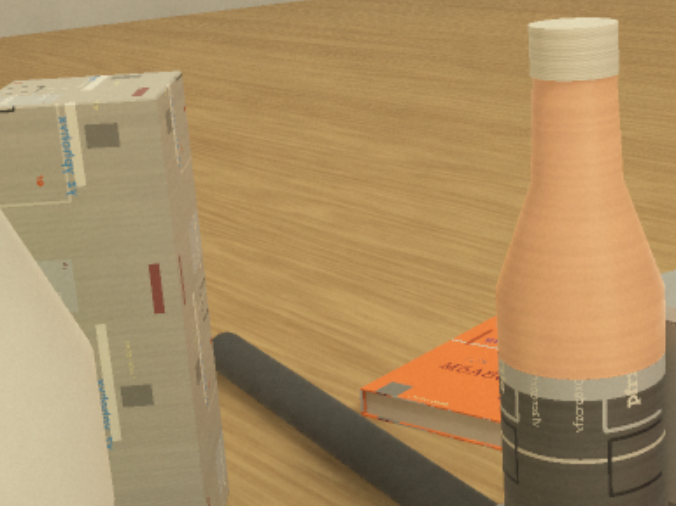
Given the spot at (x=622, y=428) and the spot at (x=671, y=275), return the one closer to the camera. spot at (x=622, y=428)
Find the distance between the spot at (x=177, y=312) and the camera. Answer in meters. 0.526
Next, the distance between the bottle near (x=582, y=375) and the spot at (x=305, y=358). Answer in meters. 0.382
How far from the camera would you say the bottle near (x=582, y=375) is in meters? 0.427
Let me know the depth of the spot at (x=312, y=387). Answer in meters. 0.680
